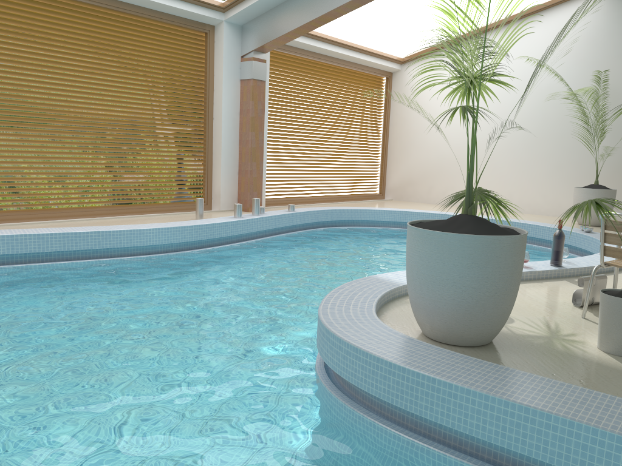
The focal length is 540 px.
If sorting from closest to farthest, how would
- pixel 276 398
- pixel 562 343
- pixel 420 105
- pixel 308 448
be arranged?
1. pixel 308 448
2. pixel 276 398
3. pixel 562 343
4. pixel 420 105

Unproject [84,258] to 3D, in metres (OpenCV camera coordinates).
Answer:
(-2.53, 0.29, 6.02)

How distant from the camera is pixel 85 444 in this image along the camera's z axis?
231cm

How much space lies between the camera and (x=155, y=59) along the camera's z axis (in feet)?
27.2

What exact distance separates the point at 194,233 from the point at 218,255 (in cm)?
46

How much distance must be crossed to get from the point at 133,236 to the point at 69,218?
1.68 meters

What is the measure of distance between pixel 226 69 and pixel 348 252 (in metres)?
3.78

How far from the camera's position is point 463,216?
302cm

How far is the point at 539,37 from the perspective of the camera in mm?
10553

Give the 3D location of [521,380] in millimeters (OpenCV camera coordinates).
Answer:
(916, 644, 2344)

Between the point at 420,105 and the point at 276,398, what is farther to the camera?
the point at 420,105

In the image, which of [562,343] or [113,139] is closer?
[562,343]

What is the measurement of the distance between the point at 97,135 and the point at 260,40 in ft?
9.64

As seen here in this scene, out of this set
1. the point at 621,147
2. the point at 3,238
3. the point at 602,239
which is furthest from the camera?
the point at 621,147

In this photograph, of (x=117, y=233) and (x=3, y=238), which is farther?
(x=117, y=233)

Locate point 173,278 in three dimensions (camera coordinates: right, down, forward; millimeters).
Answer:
(-1363, 448, 5337)

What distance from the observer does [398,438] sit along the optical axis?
97.4 inches

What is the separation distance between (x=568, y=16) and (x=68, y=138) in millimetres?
9098

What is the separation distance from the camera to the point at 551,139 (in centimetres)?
1055

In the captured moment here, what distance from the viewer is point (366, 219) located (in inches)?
384

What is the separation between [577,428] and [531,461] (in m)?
0.32

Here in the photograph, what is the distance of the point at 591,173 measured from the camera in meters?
10.1

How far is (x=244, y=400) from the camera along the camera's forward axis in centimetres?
279
